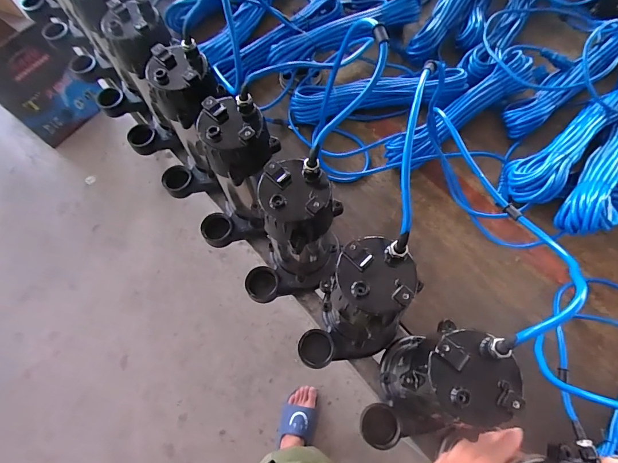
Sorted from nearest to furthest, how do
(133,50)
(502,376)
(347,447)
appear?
(502,376) < (133,50) < (347,447)

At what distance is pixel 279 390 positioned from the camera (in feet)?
4.24

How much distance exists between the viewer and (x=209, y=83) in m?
0.53

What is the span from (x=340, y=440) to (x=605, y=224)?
1.08 metres

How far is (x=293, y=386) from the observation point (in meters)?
1.28

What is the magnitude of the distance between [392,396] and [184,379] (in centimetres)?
101.1

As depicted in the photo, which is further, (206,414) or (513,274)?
(206,414)

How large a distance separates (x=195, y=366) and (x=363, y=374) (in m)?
0.94

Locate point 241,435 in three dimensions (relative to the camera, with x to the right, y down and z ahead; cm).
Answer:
(-23.7, 71.2, 124.6)

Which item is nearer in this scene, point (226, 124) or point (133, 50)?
point (226, 124)

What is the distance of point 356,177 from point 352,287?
35.3cm

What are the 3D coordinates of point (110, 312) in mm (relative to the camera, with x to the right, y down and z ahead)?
(-731, 297, 1317)

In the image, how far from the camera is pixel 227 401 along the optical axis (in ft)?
4.22

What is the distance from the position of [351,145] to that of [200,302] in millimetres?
925

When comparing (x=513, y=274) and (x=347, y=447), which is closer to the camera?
(x=513, y=274)

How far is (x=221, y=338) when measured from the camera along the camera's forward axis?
1331mm

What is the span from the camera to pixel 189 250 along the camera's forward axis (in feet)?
4.85

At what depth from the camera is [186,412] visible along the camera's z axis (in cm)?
126.9

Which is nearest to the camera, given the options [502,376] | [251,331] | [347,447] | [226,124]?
[502,376]

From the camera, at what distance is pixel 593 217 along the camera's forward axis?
1.606 feet

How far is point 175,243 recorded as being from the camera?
4.815 feet

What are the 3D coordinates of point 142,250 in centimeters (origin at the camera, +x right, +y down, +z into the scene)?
(-65.3, 7.5, 140.4)

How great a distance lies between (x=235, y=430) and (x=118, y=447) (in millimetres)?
431
